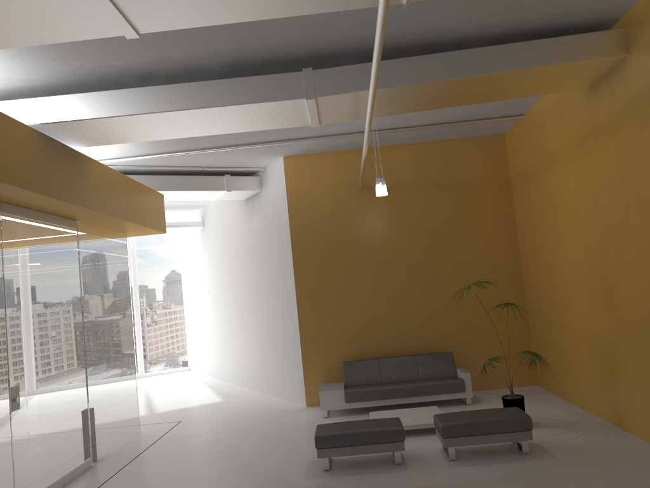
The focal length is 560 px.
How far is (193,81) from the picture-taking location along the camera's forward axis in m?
6.37

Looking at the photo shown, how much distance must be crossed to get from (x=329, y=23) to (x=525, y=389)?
7.08m

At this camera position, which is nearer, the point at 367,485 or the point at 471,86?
the point at 367,485

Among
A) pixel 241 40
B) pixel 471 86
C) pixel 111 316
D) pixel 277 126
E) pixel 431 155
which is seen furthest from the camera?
pixel 431 155

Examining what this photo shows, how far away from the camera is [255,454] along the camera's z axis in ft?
23.8

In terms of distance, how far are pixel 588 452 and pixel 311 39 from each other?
522cm

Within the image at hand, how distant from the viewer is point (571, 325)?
26.2ft

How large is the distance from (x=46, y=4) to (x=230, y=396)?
30.6 feet

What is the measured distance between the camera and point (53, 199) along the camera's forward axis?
616 centimetres

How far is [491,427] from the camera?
20.3 feet

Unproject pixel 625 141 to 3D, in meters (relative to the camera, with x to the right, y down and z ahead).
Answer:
(3.21, -1.09, 6.01)

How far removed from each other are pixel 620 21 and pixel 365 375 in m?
6.27

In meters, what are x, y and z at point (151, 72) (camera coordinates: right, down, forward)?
(-1.86, -1.83, 6.03)

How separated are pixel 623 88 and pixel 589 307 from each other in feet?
9.33

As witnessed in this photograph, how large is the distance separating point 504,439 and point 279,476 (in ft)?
8.29

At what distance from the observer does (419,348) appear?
9935mm

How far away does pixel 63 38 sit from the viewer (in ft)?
14.1

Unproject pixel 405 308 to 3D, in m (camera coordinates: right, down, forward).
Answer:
(1.43, 1.14, 10.00)

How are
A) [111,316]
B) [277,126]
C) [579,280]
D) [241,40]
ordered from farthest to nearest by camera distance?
[111,316] > [579,280] > [277,126] > [241,40]

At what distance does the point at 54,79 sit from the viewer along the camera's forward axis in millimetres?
5971

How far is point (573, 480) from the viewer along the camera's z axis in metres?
5.31

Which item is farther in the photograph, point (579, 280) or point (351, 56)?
point (579, 280)

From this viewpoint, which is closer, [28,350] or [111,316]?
[28,350]
